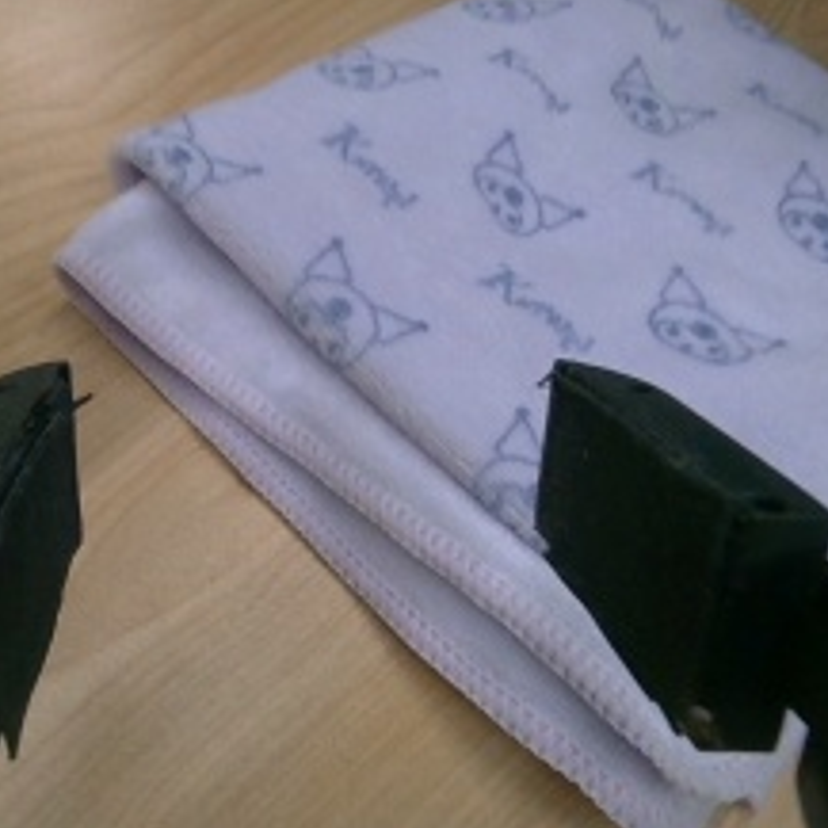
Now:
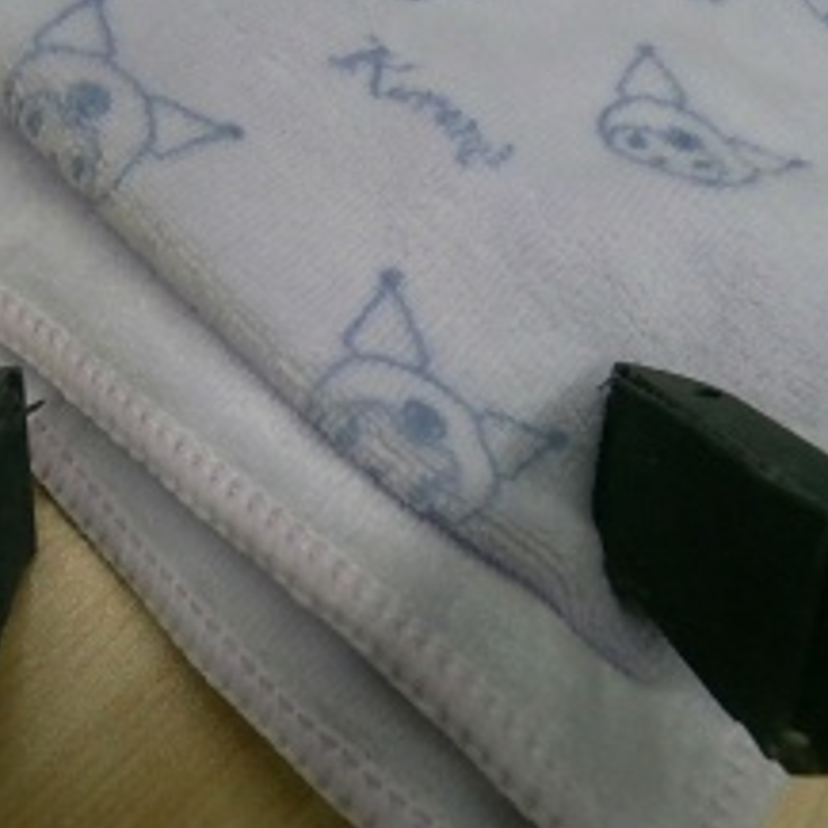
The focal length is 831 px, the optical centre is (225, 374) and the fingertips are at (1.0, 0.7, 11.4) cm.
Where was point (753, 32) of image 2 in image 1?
[750, 254]
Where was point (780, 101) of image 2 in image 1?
[769, 301]
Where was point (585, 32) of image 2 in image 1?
[637, 257]
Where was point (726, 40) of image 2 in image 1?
[732, 260]
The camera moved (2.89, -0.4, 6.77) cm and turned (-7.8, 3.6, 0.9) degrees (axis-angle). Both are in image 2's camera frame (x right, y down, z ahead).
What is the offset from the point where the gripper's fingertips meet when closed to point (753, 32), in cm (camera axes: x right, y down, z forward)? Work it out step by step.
Same point in image 1: (750, 254)
Lens distortion: small
Without the rotation = (750, 254) rotated by (7.8, -3.6, -0.9) degrees = (691, 134)
Parallax in y = 134 − 32 = 102 px
Pixels from centre = 134 − 374 = -240 px
Depth = (focal length × move down − pixels from centre × move ahead) ÷ parallax = (831 × (-0.4) − (-240) × 6.77) ÷ 102 = (-332.4 − (-1624.8)) ÷ 102 = 1292.4 ÷ 102 = 12.7 cm
Right of the camera = (x − centre x) × depth ÷ focal length = (753 − 225) × 12.7 ÷ 831 = 8.1 cm
Down from the camera = (y − centre y) × depth ÷ focal length = (32 − 374) × 12.7 ÷ 831 = -5.2 cm
Offset = (right, down, depth) − fingertips = (8.1, -5.2, 12.7) − (1.0, 0.7, 11.4) = (7.1, -5.9, 1.3) cm
Would the fingertips close on that exact spot? no
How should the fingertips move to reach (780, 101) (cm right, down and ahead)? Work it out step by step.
Same point in image 1: (769, 301)
Lens distortion: small
Without the rotation = (769, 301) rotated by (7.8, -3.6, -0.9) degrees = (706, 182)
Parallax in y = 182 − 101 = 81 px
Pixels from centre = 182 − 374 = -192 px
Depth = (focal length × move down − pixels from centre × move ahead) ÷ parallax = (831 × (-0.4) − (-192) × 6.77) ÷ 81 = (-332.4 − (-1299.84)) ÷ 81 = 967.44 ÷ 81 = 11.9 cm
Right of the camera = (x − centre x) × depth ÷ focal length = (780 − 225) × 11.9 ÷ 831 = 7.9 cm
Down from the camera = (y − centre y) × depth ÷ focal length = (101 − 374) × 11.9 ÷ 831 = -3.9 cm
Offset = (right, down, depth) − fingertips = (7.9, -3.9, 11.9) − (1.0, 0.7, 11.4) = (6.9, -4.6, 0.5) cm
Would the fingertips close on that exact spot? no
